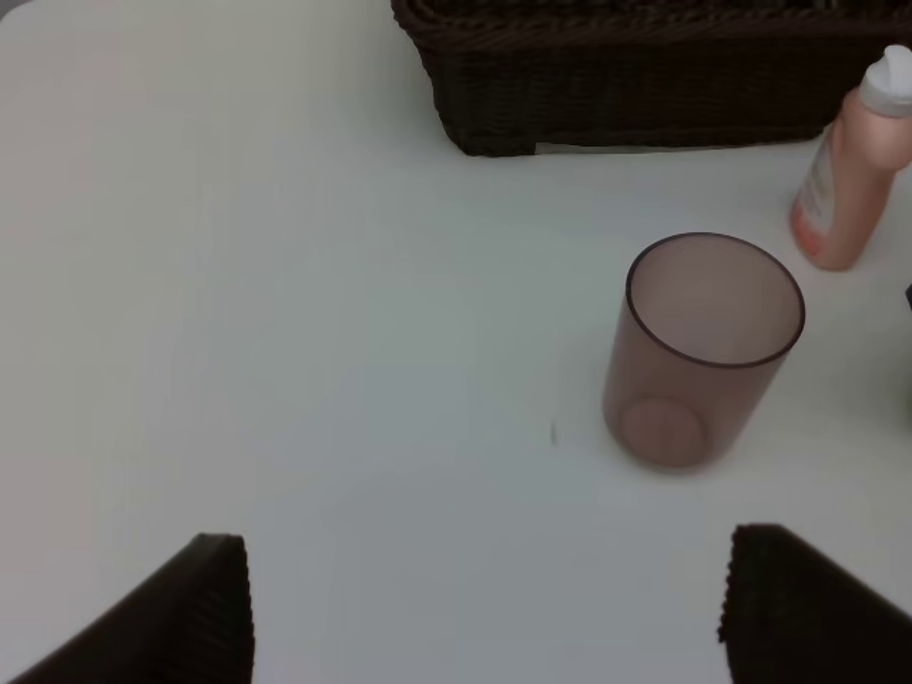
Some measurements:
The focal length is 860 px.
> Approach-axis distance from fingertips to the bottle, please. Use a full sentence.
The along-axis distance from the fingertips to the bottle works out to 12.6 inches.
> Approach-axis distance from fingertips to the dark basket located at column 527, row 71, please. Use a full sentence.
The along-axis distance from the fingertips to the dark basket works out to 15.2 inches.
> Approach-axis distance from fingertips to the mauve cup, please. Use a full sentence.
The along-axis distance from the fingertips to the mauve cup works out to 9.8 inches.
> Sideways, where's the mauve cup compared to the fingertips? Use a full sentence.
For the fingers to line up with the mauve cup, the hand should shift 4.1 inches to the right.
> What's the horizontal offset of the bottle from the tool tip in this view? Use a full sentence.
In the left-right direction, the bottle is displaced from the claw by 7.5 inches to the right.
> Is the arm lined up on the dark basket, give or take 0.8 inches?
no
